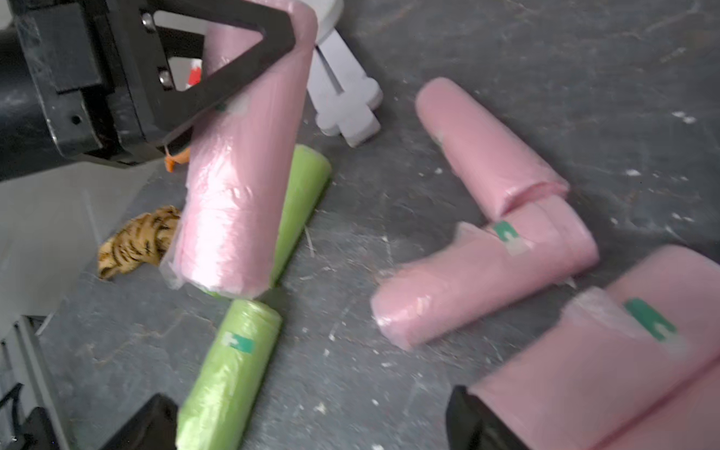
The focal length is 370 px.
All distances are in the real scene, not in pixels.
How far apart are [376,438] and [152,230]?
0.333 m

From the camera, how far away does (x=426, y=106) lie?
33.1cm

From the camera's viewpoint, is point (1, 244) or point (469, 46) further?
point (1, 244)

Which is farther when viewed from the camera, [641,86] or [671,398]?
[641,86]

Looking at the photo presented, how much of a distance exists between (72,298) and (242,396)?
40.3 centimetres

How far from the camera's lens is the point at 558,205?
250 mm

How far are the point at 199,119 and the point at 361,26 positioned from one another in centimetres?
43.3

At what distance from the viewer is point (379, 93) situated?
39.7 cm

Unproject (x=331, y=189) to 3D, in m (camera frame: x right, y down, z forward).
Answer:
(-0.033, -0.037, 0.393)

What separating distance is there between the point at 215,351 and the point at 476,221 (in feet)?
0.783

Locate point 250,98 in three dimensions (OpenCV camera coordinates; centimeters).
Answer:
(-4.9, -5.3, 15.6)

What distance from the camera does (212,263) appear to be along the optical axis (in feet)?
0.528

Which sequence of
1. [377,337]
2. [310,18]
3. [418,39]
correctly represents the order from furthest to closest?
[418,39] > [377,337] > [310,18]

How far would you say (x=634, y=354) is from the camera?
0.198m

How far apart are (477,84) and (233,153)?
0.980 ft

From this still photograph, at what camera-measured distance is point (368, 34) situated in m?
0.499

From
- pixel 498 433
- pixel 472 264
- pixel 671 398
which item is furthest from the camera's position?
pixel 472 264

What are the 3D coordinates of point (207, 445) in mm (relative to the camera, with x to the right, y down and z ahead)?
(-118, 156, 278)

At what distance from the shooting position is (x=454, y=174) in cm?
33.9

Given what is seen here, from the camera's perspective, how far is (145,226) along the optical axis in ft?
1.402

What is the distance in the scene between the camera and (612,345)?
0.666 feet

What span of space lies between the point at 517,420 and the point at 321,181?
24.5 centimetres

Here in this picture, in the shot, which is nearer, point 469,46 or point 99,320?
point 469,46
